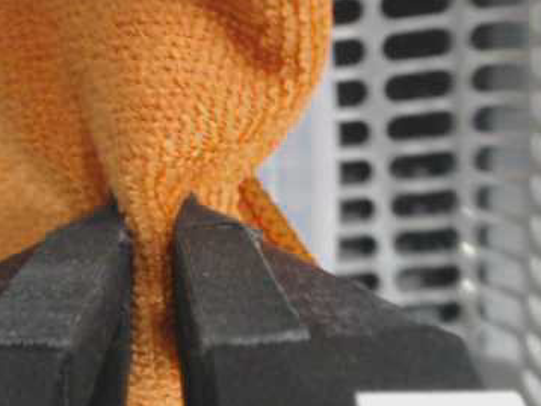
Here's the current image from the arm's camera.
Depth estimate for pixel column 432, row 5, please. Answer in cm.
34.0 cm
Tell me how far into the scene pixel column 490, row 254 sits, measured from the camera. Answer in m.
0.368 m
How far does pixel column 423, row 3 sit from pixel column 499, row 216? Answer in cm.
8.2 cm
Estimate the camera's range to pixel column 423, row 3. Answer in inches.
13.4 in
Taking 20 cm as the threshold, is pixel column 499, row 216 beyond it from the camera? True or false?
true
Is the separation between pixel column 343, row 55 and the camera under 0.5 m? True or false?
true
